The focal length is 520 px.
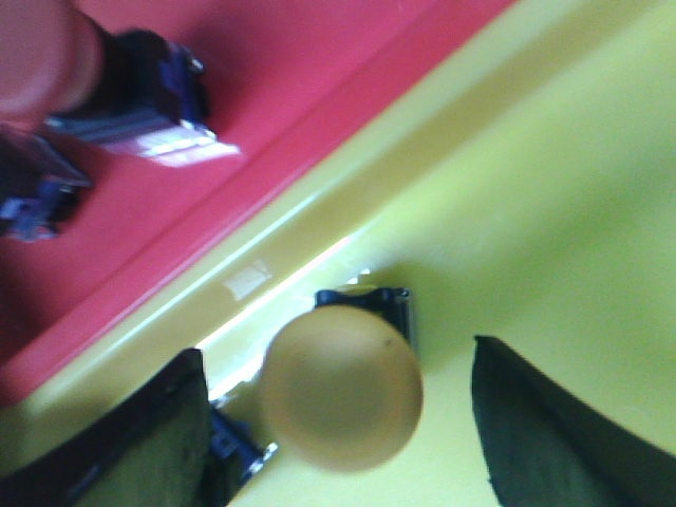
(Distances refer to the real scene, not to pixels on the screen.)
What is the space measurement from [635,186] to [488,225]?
4.8 cm

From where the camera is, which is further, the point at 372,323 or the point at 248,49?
the point at 248,49

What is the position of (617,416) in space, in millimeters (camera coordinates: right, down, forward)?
(94, 58, 175)

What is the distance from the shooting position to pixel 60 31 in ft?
0.41

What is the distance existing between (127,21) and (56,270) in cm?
10.4

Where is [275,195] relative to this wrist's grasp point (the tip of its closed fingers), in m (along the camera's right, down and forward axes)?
(-0.022, -0.047, 0.051)

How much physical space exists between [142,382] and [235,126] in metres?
0.11

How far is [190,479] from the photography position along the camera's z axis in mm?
101

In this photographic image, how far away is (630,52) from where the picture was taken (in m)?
0.17

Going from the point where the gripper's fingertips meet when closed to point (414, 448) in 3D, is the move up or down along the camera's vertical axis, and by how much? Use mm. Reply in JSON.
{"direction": "down", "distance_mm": 43}

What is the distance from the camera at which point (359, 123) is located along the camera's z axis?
162mm

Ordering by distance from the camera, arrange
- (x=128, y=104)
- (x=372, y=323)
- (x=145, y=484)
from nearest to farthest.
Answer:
(x=145, y=484), (x=372, y=323), (x=128, y=104)

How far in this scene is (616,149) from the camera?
17.5cm

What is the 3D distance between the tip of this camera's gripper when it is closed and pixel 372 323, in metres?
0.01

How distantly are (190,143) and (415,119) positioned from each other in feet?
0.27

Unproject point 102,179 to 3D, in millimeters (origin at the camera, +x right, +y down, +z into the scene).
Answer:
(-93, -25, 211)

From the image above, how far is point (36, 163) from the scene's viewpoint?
185 millimetres

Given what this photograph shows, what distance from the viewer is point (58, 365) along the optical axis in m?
0.18

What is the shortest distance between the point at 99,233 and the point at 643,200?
0.659 ft

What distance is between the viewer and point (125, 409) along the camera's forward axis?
0.09 metres

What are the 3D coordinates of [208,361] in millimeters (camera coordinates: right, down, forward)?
(-49, 47, 204)

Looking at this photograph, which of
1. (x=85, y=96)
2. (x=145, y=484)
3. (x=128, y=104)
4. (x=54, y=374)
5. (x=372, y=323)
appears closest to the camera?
(x=145, y=484)

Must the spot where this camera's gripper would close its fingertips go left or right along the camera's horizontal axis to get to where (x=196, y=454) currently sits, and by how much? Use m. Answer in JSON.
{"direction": "left", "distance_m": 0.030}

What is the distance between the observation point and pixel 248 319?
201 millimetres

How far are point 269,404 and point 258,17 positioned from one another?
5.67 inches

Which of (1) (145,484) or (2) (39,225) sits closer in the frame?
(1) (145,484)

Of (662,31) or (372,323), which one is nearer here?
(372,323)
